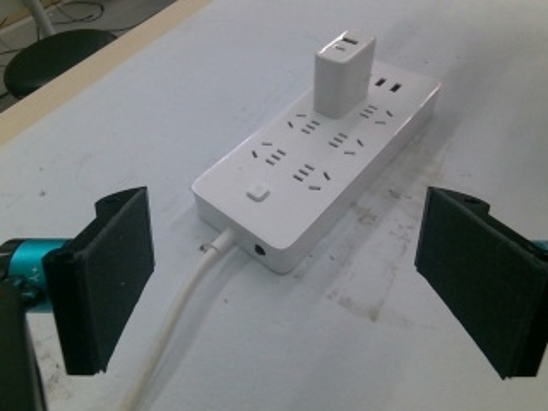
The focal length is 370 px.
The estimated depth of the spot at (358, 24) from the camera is 45 centimetres.
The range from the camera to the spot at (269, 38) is 44 centimetres.
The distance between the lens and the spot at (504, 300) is 8 centimetres.
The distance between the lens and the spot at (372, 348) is 21 centimetres.
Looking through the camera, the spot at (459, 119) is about 33 centimetres away.
